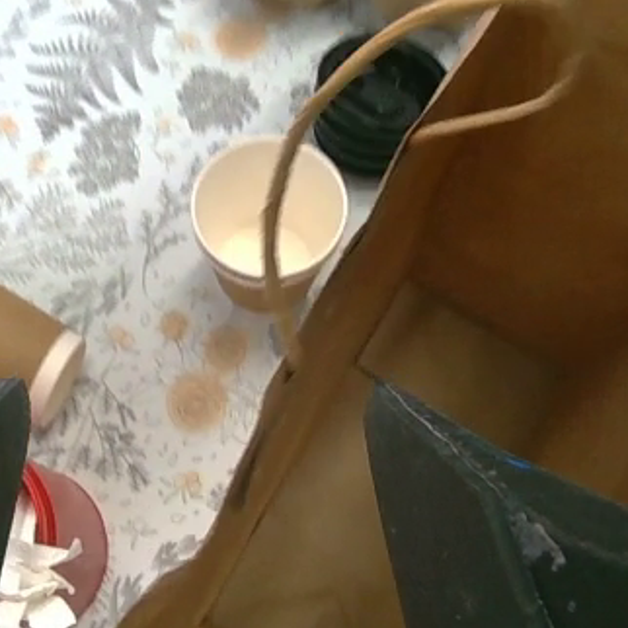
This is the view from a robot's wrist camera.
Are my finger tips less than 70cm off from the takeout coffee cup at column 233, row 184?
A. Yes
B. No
A.
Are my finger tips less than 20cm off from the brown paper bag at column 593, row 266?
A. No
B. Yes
A.
